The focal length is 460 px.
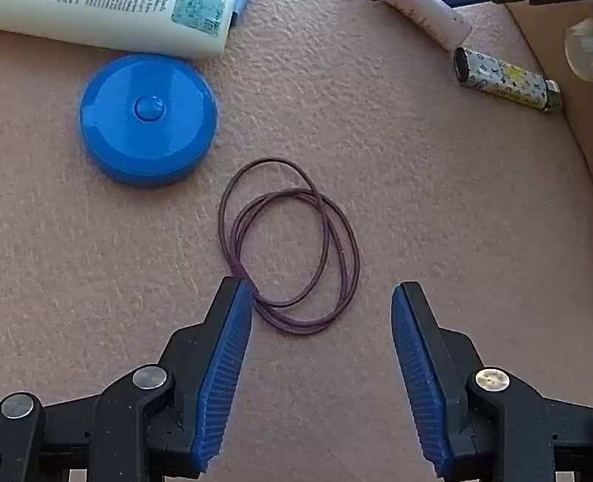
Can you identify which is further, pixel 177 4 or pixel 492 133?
pixel 492 133

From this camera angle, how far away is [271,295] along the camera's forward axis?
0.527 feet

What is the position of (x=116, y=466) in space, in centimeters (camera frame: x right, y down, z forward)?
(-2.8, 3.6, 6.2)

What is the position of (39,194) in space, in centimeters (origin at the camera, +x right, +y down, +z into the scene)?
(-8.9, -1.3, 14.1)

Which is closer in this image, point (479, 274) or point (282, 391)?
point (282, 391)

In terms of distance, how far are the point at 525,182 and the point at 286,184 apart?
0.13 meters

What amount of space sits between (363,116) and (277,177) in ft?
0.17

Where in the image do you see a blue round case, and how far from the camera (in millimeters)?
(147, 119), 147 millimeters

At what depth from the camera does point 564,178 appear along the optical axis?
0.23 meters

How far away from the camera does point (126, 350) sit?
0.457ft

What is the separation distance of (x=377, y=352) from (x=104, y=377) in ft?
0.32

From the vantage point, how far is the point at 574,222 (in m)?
0.23

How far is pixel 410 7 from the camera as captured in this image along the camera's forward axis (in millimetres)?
214

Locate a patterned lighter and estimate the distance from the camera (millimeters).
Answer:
[505,80], 223 millimeters

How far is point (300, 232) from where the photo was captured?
170mm

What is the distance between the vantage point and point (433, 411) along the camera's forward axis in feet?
0.26

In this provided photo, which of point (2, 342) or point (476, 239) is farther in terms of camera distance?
point (476, 239)

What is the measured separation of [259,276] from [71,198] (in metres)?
0.07

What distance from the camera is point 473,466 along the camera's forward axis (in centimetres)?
6.8
